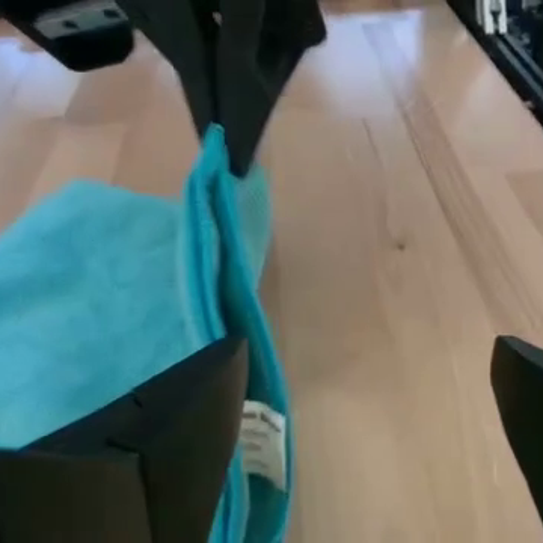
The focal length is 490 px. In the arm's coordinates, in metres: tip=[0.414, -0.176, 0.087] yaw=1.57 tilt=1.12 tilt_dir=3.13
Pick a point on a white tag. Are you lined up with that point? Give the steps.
White tag: pixel (266, 442)
Where the gripper would land if lowered straight down: (352, 509)
Error right in the picture ≈ -0.028 m
Error up in the picture ≈ 0.005 m
Picture right, in the arm's axes = (cos(yaw), sin(yaw)) = (cos(1.57), sin(1.57)) = (0.001, 1.000)
Picture up, in the arm's axes = (-sin(yaw), cos(yaw)) = (-1.000, 0.001)
Move = error right · picture right + error up · picture up = -0.028 · (0.001, 1.000) + 0.005 · (-1.000, 0.001) = (-0.005, -0.028) m
Target = tip + move = (0.414, -0.176) + (-0.005, -0.028) = (0.409, -0.204) m
Length of the move = √((-0.005)² + (-0.028)²) = 0.028 m
Lined up (within 0.02 m)? 0.028 ≥ 0.02, so no
